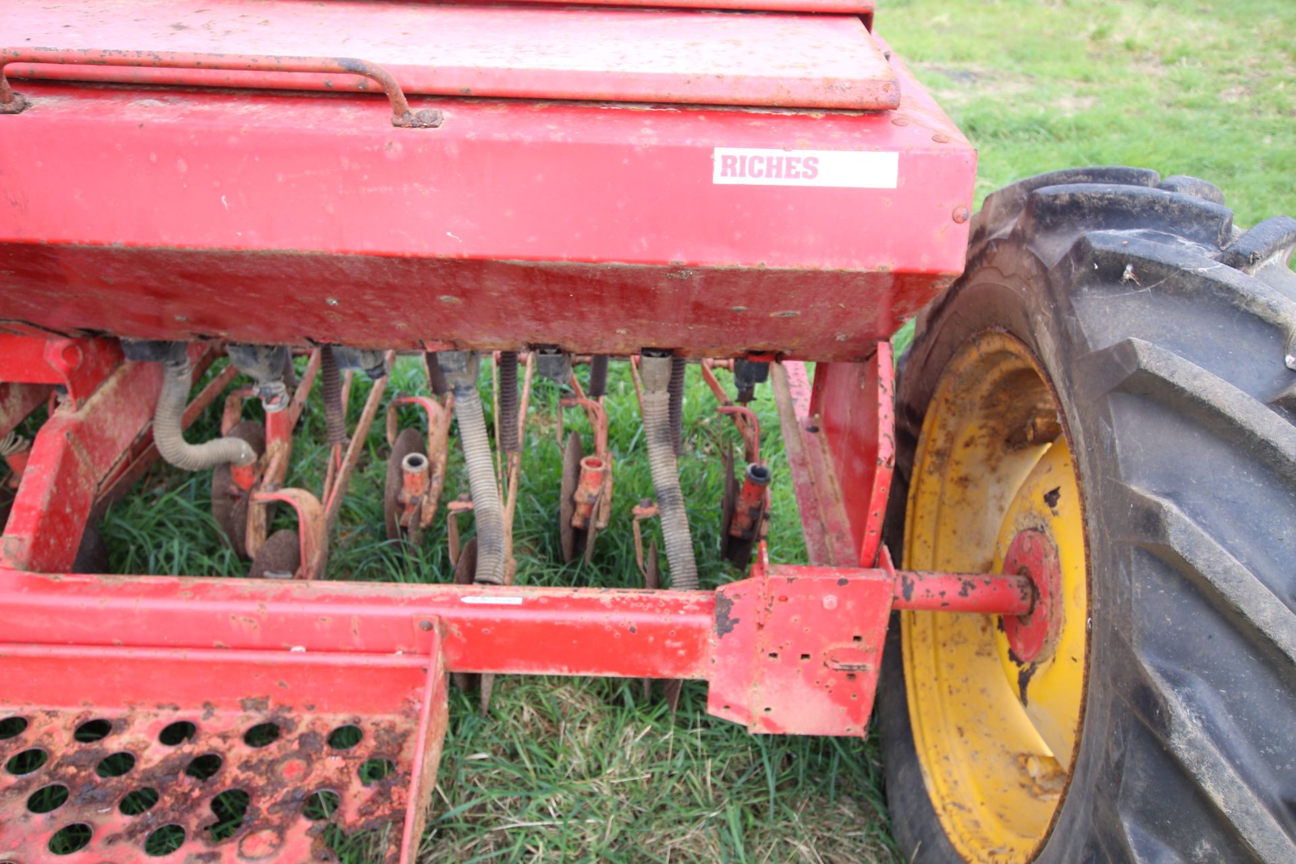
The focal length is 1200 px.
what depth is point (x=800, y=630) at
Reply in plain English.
Roughly 192 cm.
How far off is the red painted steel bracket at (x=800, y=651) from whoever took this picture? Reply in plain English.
Roughly 193 cm.
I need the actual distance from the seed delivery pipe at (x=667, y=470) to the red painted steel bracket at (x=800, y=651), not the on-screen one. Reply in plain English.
Straight line: 54 cm.
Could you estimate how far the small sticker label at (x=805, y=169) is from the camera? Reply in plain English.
Close to 161 cm.
